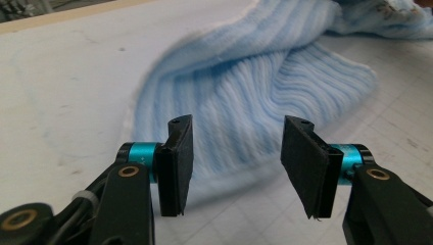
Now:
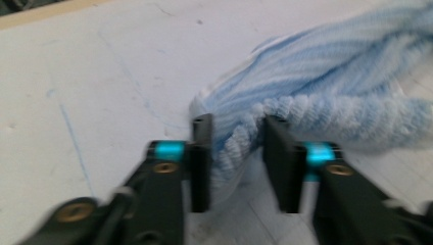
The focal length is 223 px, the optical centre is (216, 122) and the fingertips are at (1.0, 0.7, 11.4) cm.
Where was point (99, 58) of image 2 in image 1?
[4, 87]
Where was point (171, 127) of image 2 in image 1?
[67, 156]
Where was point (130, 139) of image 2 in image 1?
[17, 171]
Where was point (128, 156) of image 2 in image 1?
[11, 190]
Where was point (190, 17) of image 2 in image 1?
[113, 44]
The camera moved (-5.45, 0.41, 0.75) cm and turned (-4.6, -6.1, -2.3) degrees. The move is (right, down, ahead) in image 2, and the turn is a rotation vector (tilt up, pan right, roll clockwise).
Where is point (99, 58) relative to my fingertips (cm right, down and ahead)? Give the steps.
In image 1: (4, 87)
Lens distortion: small
With the camera's turn undone = (4, 87) rotated by (4.6, 6.1, 2.3) degrees = (44, 65)
Shift in x = 44 − 99 = -55 px
Pixels from centre = 44 − 216 = -172 px
Depth = (focal length × move right − pixels from centre × move ahead) / shift = (223 × (-5.45) − (-172) × 0.75) / (-55) = (-1215.35 − (-129)) / (-55) = -1086.35 / (-55) = 19.8 cm
Right of the camera = (x − centre x) × depth / focal length = (99 − 216) × 19.8 / 223 = -10.4 cm
Down from the camera = (y − centre y) × depth / focal length = (58 − 122) × 19.8 / 223 = -5.7 cm
Offset = (right, down, depth) − fingertips = (-10.4, -5.7, 19.8) − (1.0, 0.7, 11.4) = (-11.4, -6.4, 8.4) cm
Between the fingers? no
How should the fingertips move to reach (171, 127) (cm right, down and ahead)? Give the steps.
In image 1: (67, 156)
Lens distortion: small
With the camera's turn undone = (67, 156) rotated by (4.6, 6.1, 2.3) degrees = (99, 131)
Shift in x = 99 − 171 = -72 px
Pixels from centre = 99 − 216 = -117 px
Depth = (focal length × move right − pixels from centre × move ahead) / shift = (223 × (-5.45) − (-117) × 0.75) / (-72) = (-1215.35 − (-87.75)) / (-72) = -1127.6 / (-72) = 15.7 cm
Right of the camera = (x − centre x) × depth / focal length = (171 − 216) × 15.7 / 223 = -3.2 cm
Down from the camera = (y − centre y) × depth / focal length = (127 − 122) × 15.7 / 223 = 0.4 cm
Offset = (right, down, depth) − fingertips = (-3.2, 0.4, 15.7) − (1.0, 0.7, 11.4) = (-4.2, -0.3, 4.3) cm
Between the fingers? no
